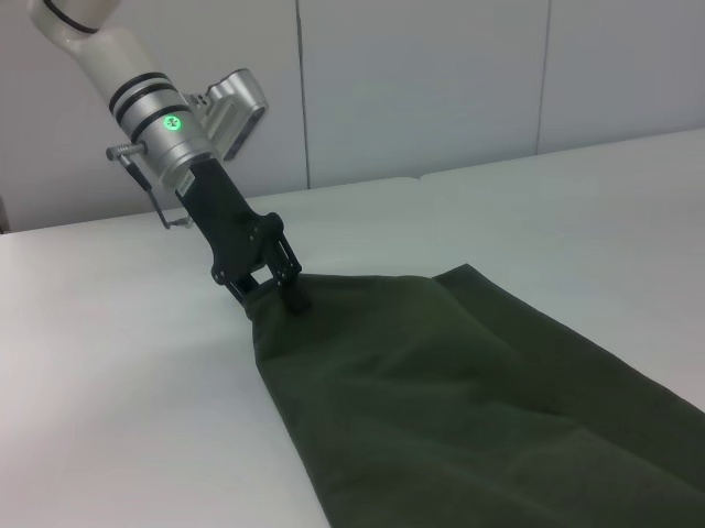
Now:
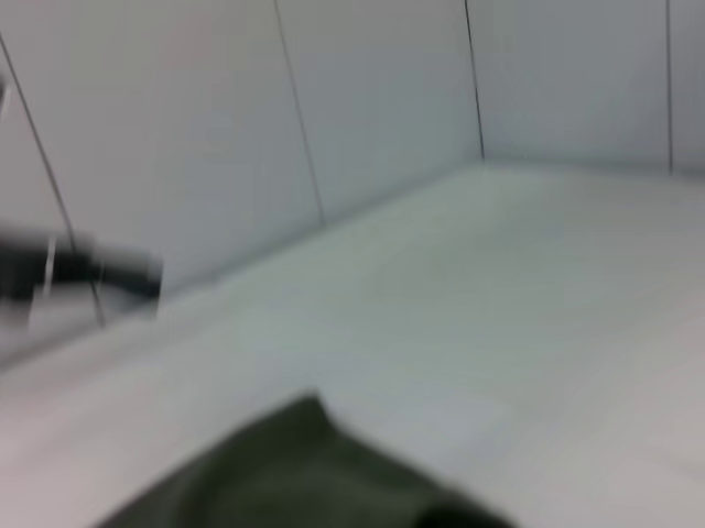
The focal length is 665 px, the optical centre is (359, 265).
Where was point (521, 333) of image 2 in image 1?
out of view
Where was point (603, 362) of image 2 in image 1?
out of view
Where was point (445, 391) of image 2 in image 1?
[654, 329]
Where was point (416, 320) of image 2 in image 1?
[629, 256]
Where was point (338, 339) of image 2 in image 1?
[539, 253]
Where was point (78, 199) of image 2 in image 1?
[317, 60]
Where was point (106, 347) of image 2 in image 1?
[309, 205]
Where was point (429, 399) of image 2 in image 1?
[634, 332]
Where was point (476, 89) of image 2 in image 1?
out of view
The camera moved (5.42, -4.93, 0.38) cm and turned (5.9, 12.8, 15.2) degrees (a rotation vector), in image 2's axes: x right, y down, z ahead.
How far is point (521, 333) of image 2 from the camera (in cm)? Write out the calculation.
Same point in image 1: out of view, so can't triangulate
Estimated depth ~ 67.3 cm
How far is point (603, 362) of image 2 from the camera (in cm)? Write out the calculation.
Same point in image 1: out of view, so can't triangulate
Estimated depth ~ 59.5 cm
